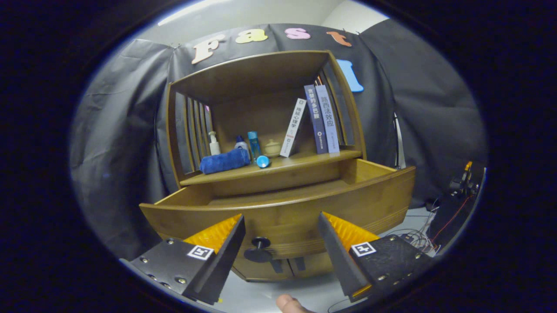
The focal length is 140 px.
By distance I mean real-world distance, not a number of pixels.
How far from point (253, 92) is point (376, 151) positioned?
2.680 ft

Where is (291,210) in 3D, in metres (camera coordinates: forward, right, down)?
(0.153, 0.011, 0.062)

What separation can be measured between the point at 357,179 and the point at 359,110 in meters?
0.619

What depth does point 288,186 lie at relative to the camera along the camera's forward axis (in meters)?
0.482

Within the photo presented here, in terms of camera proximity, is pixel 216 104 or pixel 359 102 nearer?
pixel 216 104

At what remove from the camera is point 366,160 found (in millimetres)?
324

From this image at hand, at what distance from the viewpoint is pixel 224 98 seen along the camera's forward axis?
1.948ft

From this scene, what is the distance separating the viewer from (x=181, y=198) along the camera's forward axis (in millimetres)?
301

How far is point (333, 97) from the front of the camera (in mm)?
416

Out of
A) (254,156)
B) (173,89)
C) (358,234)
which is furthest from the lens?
(254,156)

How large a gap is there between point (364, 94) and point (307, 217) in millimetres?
936

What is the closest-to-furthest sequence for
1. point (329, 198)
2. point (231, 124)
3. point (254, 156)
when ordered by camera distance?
1. point (329, 198)
2. point (254, 156)
3. point (231, 124)

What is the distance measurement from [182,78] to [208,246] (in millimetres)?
533

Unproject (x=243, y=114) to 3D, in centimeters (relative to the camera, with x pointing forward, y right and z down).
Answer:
(66.0, -19.5, -27.8)

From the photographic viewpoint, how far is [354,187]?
15.3 centimetres

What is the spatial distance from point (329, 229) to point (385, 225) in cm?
13.7

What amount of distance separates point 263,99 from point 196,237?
71.5 cm

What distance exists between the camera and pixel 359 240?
80mm

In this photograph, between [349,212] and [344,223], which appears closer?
[344,223]

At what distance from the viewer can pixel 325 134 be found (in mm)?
427

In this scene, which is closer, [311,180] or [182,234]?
[182,234]

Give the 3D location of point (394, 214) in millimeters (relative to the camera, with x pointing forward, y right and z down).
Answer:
(158, 179, 96)

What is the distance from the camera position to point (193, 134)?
0.466 metres
